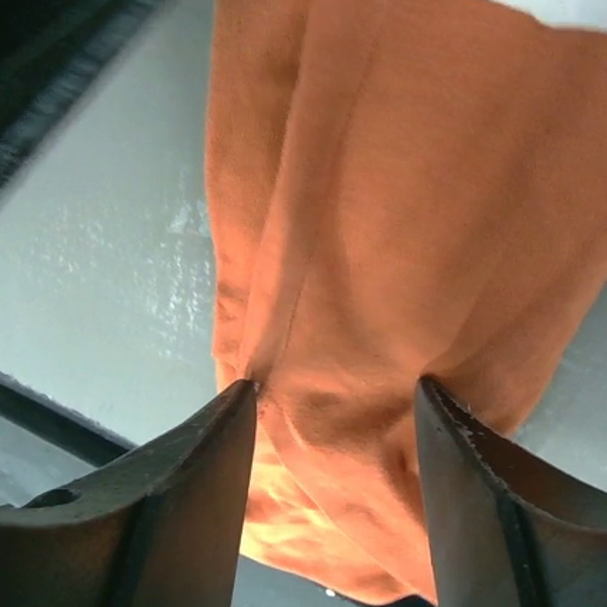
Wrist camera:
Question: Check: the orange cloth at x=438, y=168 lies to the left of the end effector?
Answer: no

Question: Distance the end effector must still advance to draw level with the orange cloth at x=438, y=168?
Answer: about 8 mm

